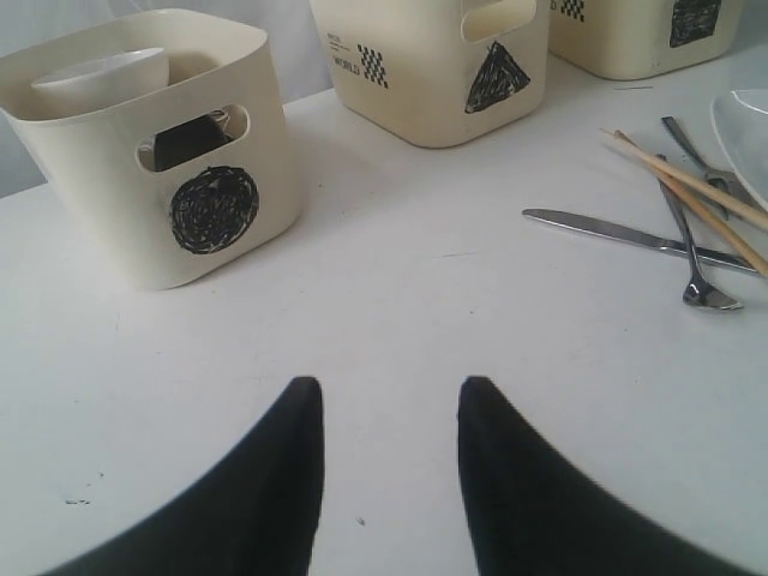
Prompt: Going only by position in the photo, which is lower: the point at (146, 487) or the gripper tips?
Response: the point at (146, 487)

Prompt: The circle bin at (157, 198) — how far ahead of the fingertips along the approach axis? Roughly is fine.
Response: roughly 27 cm

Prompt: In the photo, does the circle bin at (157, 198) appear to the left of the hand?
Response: yes

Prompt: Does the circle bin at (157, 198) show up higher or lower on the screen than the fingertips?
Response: higher

